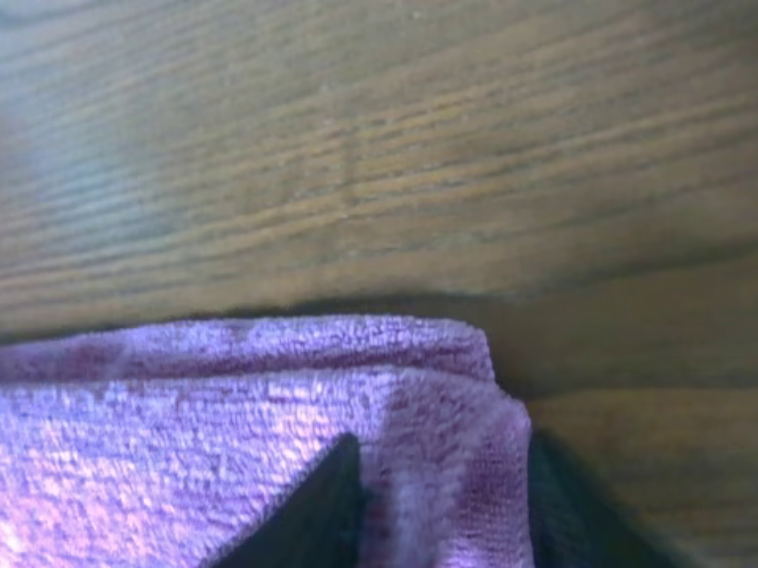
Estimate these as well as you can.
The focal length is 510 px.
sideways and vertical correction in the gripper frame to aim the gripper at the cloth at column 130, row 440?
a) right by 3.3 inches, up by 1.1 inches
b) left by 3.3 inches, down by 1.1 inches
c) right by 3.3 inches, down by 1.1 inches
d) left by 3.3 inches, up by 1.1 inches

b

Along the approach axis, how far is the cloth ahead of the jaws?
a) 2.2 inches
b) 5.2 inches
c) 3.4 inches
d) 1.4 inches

d

